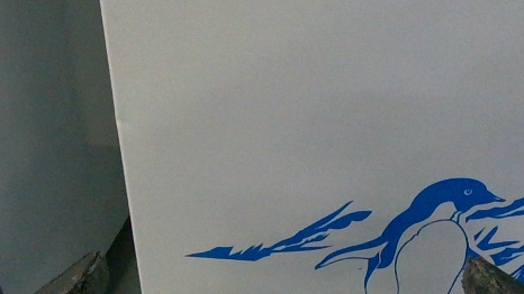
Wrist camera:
[request] Can you tell me the distance from the gripper's fingers to the penguin at (425, 248)? Measure in inches.
[reply] 7.6
